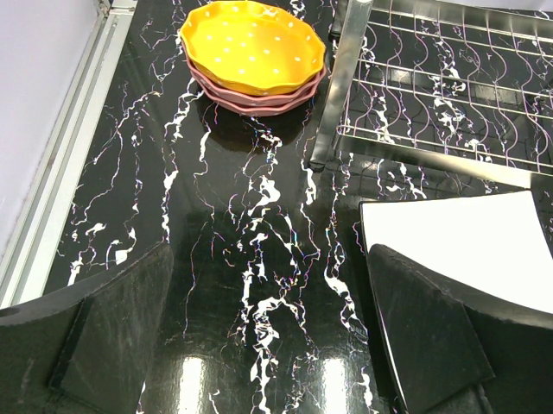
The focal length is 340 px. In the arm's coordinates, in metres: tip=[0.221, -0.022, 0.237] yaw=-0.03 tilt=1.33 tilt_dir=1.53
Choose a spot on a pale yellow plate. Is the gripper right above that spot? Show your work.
Pale yellow plate: at (251, 47)
Where the gripper would land: (263, 325)
Gap right in the picture ≈ -0.030 m
Gap up in the picture ≈ 0.363 m
Picture right, in the arm's axes = (cos(yaw), sin(yaw)) = (cos(-0.03), sin(-0.03)) = (1.000, -0.030)
Picture up, in the arm's axes = (-sin(yaw), cos(yaw)) = (0.030, 1.000)
Move = gap right * picture right + gap up * picture up = -0.030 * (1.000, -0.030) + 0.363 * (0.030, 1.000) = (-0.019, 0.364) m
New position = tip + move = (0.221, -0.022) + (-0.019, 0.364) = (0.202, 0.342) m
Length of the move = sqrt((-0.019)^2 + 0.364^2) = 0.364 m
Lined up (within 0.02 m)? 0.364 >= 0.02, so no
